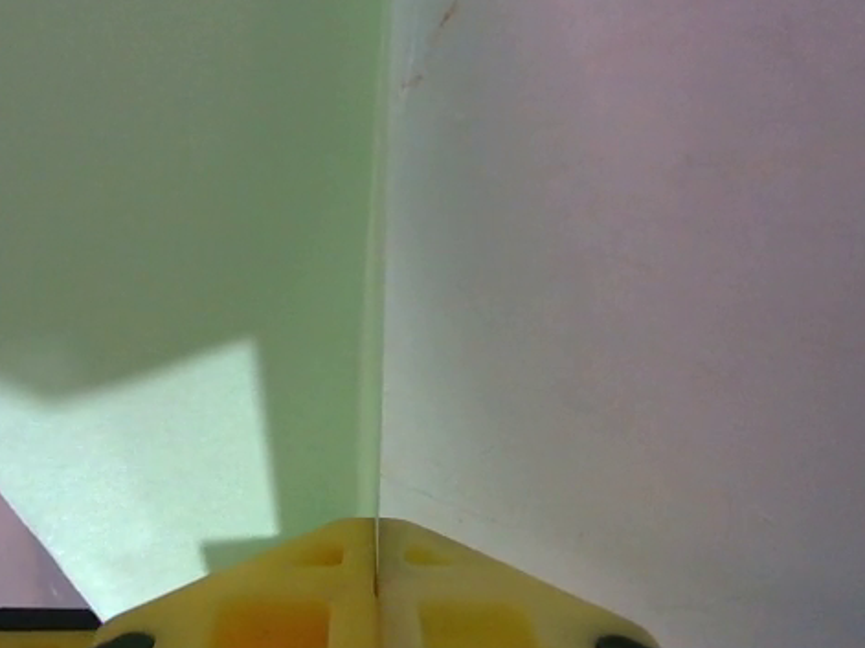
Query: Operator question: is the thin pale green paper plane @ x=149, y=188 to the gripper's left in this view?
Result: yes
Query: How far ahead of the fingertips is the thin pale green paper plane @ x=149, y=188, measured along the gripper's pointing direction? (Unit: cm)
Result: 4.8
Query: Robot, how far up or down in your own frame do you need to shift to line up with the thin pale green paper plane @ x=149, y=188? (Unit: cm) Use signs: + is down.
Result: -3.4
